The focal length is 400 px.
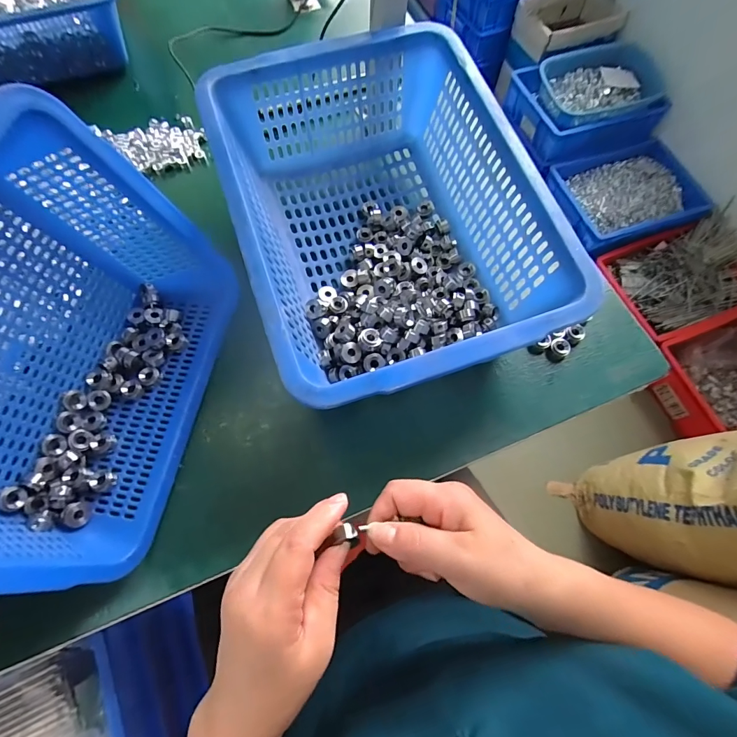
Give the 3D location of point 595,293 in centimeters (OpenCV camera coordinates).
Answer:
(18.2, -6.0, 32.2)

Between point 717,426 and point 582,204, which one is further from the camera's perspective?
point 582,204

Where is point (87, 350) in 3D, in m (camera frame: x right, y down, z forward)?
(-0.274, -0.017, 0.391)

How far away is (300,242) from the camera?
46.3cm

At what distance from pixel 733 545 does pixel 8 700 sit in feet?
3.78

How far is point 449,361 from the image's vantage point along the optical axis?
0.31 metres

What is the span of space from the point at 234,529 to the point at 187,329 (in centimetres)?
20.8

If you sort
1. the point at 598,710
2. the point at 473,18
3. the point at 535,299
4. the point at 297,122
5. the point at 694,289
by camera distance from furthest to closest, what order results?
the point at 473,18, the point at 694,289, the point at 297,122, the point at 535,299, the point at 598,710

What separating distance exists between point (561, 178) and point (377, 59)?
1.18 metres

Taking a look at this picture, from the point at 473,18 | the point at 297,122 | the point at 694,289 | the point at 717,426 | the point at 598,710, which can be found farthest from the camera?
the point at 473,18

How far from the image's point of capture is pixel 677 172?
141.0cm

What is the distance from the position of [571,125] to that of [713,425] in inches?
39.33

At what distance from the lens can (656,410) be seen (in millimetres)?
1215

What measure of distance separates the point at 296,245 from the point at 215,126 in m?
0.14

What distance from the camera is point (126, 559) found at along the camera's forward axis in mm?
325

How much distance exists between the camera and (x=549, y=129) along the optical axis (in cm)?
129.0

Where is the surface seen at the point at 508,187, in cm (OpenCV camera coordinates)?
(13.4, -17.3, 38.4)

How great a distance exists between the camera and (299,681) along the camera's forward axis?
229 mm

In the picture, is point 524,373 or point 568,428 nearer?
point 524,373

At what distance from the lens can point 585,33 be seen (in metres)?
1.39

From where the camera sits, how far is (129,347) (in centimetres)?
40.6

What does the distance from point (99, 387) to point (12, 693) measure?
0.54 m
